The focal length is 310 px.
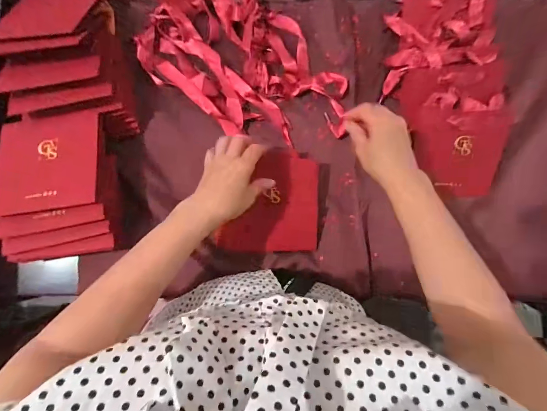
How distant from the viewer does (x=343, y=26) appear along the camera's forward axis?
0.528 metres

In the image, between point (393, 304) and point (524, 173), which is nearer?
point (393, 304)

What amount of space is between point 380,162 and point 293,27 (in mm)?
297

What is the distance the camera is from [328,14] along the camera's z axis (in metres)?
0.529

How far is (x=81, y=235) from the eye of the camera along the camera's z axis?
1.380ft

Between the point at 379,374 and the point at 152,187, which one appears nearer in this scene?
the point at 379,374

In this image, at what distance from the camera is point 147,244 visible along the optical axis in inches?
13.01

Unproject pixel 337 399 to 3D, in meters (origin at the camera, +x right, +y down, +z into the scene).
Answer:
(0.037, 0.110, 0.174)

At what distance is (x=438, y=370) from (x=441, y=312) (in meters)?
0.181

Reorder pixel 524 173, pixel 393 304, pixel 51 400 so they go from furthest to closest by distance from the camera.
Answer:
pixel 524 173 → pixel 393 304 → pixel 51 400

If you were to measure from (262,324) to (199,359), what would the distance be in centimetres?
5.5

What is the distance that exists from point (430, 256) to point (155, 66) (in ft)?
1.625

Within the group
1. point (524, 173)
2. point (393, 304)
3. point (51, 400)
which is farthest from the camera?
point (524, 173)

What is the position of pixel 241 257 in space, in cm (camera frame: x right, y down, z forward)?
(-4.9, 7.9, 46.9)

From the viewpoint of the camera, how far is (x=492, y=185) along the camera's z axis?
1.620 ft

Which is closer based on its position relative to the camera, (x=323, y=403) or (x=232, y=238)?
(x=323, y=403)

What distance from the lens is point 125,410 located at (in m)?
0.167

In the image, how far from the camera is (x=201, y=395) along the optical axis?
0.540 feet

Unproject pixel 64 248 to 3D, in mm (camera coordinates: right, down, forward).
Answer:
(-289, 60, 425)

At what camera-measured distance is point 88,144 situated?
494 mm

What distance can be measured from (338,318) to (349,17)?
51.1 cm

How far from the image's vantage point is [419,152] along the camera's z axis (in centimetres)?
49.4

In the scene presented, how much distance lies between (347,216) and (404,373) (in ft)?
1.044
